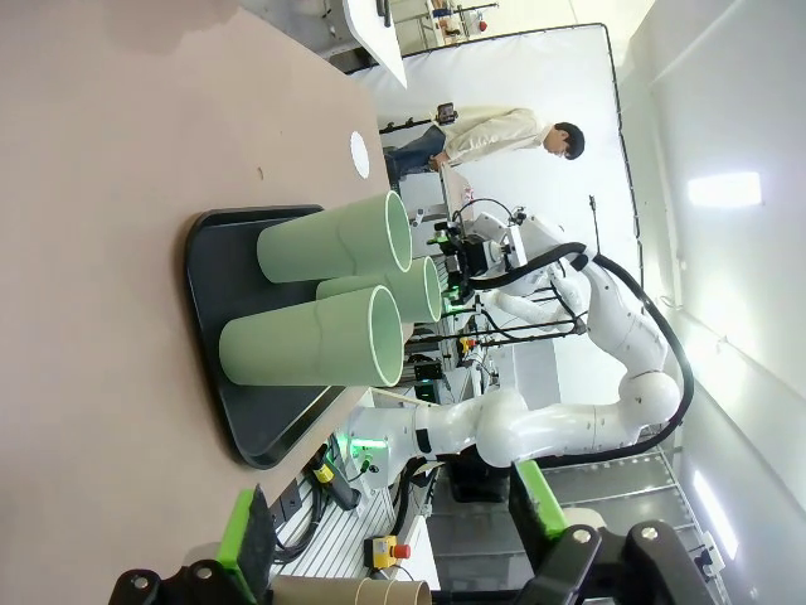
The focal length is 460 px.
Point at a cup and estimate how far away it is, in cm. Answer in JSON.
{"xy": [362, 238], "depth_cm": 42.2}
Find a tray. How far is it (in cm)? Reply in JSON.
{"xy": [265, 419], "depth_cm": 46.1}
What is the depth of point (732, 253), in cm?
273.3
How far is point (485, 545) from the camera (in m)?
3.464
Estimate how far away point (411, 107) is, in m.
3.066
